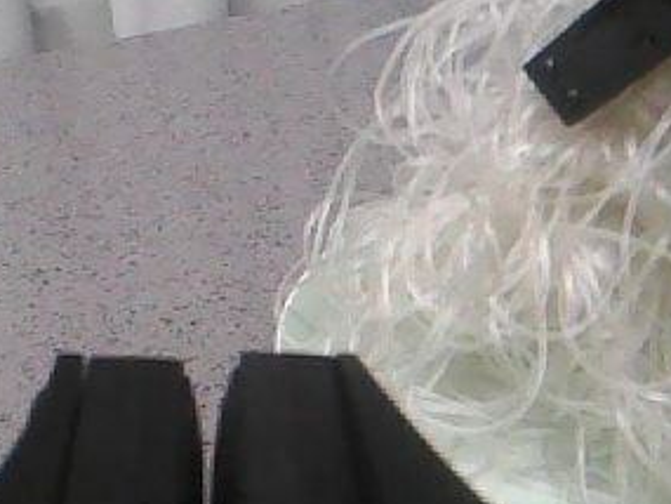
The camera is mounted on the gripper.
(1) the depth at point column 102, row 140? Tell me briefly.
Solution: Around 558 mm.
(2) What's the camera's distance to point column 52, row 3? Tell me briefly.
Solution: About 703 mm from the camera.
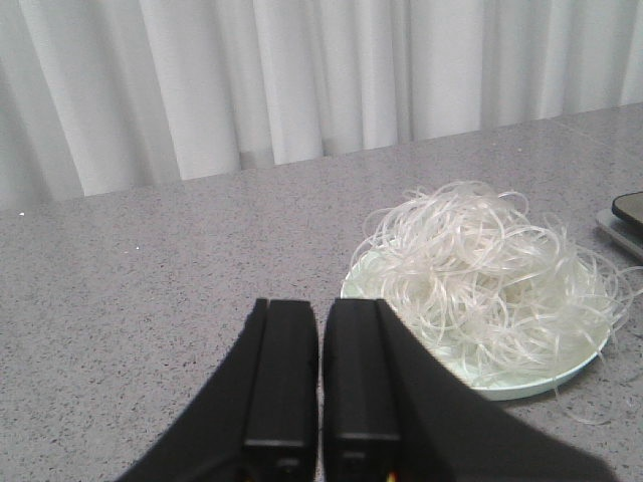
(3) the depth at point column 367, row 226? Tell me briefly.
Solution: Around 506 mm.
(4) What's the camera's distance to point column 394, row 432? Tell me briefly.
Solution: About 76 mm from the camera.
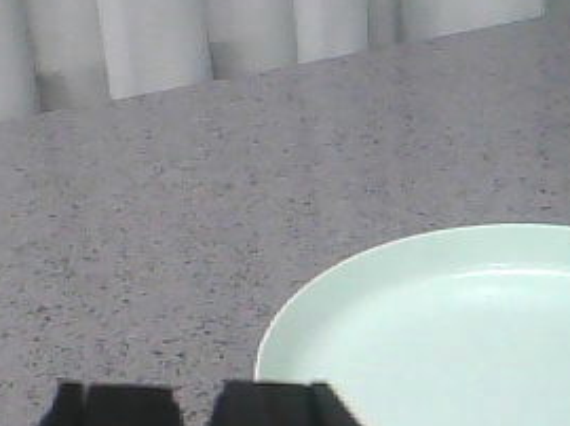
(5) the depth at point column 419, row 395? Tell me briefly.
Solution: Around 379 mm.
(6) What's the camera's distance to point column 319, row 197? Tell me briefly.
Solution: About 531 mm from the camera.
